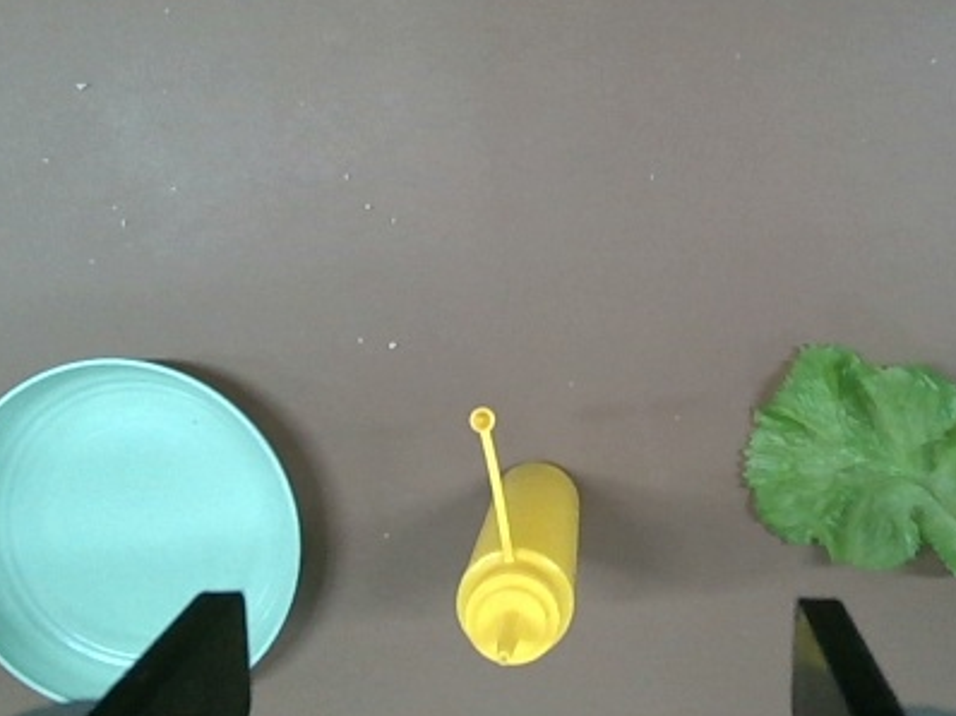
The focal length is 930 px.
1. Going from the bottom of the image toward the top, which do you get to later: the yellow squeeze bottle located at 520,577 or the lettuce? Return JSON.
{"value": "the lettuce"}
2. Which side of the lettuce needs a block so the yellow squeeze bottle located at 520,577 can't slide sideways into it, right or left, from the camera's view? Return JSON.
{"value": "left"}
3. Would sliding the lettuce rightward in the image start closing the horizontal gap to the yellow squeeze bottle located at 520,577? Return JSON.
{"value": "no"}
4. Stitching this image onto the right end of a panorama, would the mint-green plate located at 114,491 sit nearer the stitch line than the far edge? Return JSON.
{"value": "yes"}
